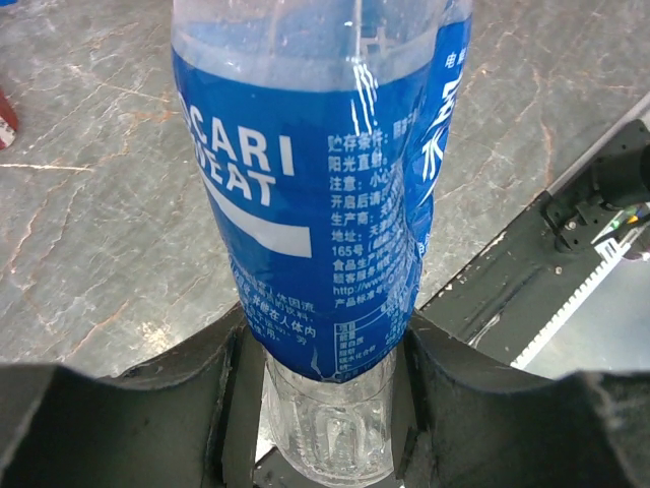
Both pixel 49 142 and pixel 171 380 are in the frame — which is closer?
pixel 171 380

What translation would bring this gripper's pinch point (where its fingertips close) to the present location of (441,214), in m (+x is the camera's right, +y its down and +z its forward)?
(0.119, -0.053, 0.274)

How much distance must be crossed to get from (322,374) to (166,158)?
0.324 metres

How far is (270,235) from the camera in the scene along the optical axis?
0.064 metres

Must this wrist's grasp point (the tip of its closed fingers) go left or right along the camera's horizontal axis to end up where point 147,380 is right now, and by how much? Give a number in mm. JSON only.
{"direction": "left", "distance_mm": 29}

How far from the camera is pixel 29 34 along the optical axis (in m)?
0.334

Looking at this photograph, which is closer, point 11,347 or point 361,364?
point 361,364

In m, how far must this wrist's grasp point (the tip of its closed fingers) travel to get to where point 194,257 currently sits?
0.238

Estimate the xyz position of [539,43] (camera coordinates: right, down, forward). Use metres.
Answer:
(0.254, -0.245, 0.479)

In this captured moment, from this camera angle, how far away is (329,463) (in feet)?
0.397

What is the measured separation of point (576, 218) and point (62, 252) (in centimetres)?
52.5

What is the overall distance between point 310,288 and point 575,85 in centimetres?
55.7

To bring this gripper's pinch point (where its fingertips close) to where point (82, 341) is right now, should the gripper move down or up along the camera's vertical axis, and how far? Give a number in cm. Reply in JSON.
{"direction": "down", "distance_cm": 6.0}

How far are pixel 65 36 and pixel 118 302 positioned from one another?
0.772 feet

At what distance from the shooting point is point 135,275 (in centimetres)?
34.1

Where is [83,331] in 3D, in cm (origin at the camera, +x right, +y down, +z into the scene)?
(-20.5, 7.2, 32.7)

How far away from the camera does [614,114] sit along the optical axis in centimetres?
50.2

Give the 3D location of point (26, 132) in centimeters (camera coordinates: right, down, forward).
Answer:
(-25.4, -9.4, 32.8)

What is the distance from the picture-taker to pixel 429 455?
8.4 cm

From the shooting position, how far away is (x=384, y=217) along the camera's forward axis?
0.064 metres

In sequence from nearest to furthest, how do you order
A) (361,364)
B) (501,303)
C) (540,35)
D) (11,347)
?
(361,364)
(11,347)
(501,303)
(540,35)

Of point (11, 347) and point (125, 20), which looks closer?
point (11, 347)

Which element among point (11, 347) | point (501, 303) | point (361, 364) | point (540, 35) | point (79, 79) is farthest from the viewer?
point (540, 35)

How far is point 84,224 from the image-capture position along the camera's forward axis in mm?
334

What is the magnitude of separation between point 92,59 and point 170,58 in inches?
2.53

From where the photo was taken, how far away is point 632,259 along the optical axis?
487 millimetres

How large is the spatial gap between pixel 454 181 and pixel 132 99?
1.072 ft
